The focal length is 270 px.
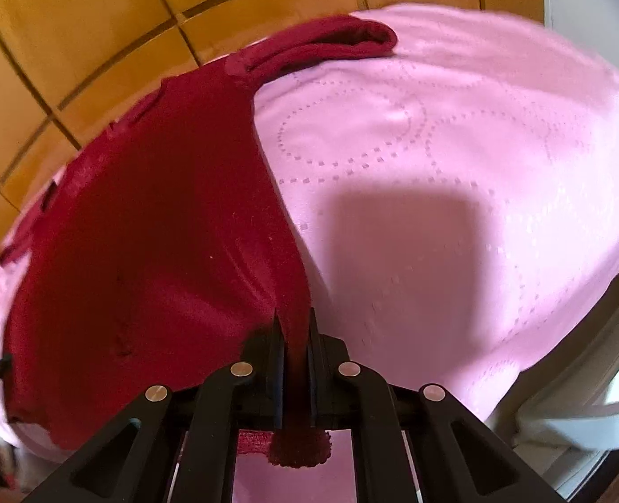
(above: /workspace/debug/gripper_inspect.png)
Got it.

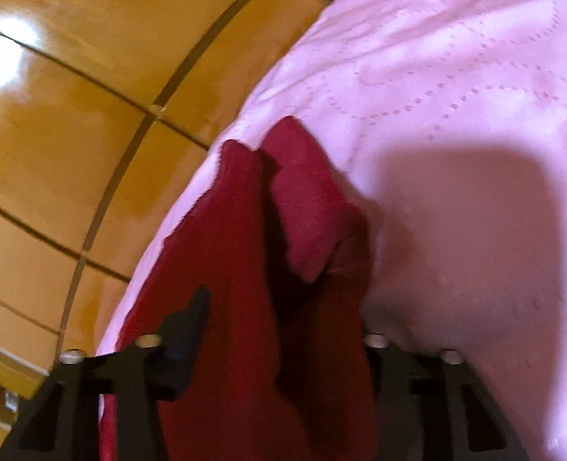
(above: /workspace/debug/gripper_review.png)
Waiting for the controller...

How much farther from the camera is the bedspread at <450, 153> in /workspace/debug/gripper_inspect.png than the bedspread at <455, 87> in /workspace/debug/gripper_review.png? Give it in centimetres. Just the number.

4.7

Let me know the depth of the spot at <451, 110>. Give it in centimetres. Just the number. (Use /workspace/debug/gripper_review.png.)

10.2

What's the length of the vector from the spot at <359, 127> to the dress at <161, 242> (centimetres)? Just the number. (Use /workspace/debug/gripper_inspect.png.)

16.2

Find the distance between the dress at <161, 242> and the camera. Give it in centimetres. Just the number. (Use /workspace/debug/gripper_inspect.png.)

16.8

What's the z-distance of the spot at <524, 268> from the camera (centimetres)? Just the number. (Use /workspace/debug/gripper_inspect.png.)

10.8

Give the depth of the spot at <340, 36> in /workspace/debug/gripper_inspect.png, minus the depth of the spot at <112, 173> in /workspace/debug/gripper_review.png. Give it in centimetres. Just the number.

-20.1

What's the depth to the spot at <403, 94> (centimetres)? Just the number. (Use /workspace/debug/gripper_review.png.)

13.3

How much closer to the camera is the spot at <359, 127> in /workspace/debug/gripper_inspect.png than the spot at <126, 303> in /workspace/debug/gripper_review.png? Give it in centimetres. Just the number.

27.2

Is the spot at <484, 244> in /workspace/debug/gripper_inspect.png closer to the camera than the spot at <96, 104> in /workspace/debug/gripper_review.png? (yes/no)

Yes

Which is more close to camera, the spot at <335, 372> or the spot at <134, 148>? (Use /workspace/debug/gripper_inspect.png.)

spot at <335, 372>

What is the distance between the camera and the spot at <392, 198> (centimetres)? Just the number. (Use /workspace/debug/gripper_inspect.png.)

14.4

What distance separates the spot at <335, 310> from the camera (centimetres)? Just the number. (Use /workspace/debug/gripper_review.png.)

9.9

